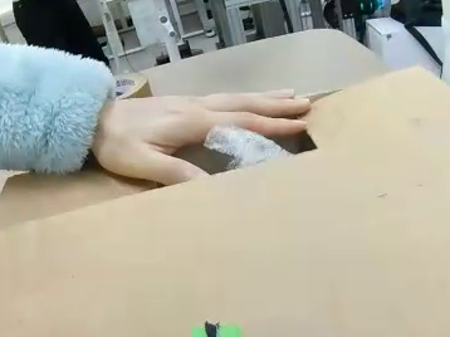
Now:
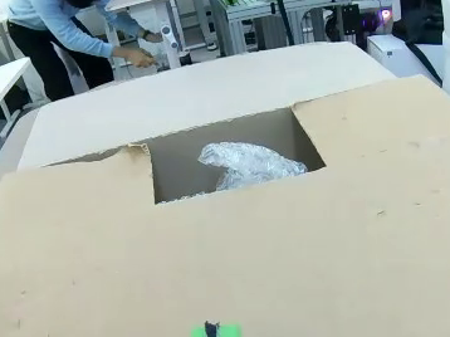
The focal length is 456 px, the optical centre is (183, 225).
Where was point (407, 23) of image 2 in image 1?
[406, 5]
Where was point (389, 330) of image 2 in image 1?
[391, 327]
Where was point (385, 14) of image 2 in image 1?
out of view
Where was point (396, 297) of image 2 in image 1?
[399, 294]
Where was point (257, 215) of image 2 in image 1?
[259, 214]
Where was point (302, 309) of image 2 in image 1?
[306, 309]
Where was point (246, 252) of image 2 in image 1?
[250, 252]
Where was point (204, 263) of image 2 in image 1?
[208, 264]
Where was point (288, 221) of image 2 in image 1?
[290, 220]
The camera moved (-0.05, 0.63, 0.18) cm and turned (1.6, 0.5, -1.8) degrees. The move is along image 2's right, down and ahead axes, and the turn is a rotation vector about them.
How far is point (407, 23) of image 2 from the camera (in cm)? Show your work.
Same point in image 1: (406, 5)
Lens distortion: too large to triangulate
Depth by eye ~ 190.6 cm
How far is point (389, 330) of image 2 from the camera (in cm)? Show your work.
Same point in image 1: (391, 327)
Lens distortion: too large to triangulate
Depth by eye ~ 15.1 cm
